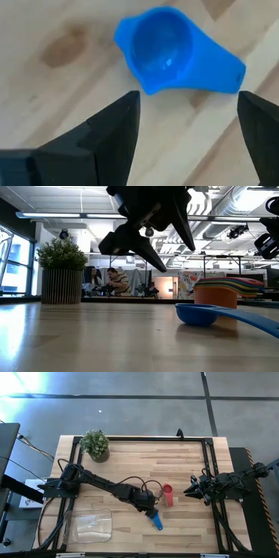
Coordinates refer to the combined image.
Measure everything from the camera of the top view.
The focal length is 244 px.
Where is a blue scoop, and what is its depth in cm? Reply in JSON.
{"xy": [173, 62], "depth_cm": 17.6}
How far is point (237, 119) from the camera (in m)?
0.241
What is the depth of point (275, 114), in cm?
8.1
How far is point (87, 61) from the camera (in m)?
0.163
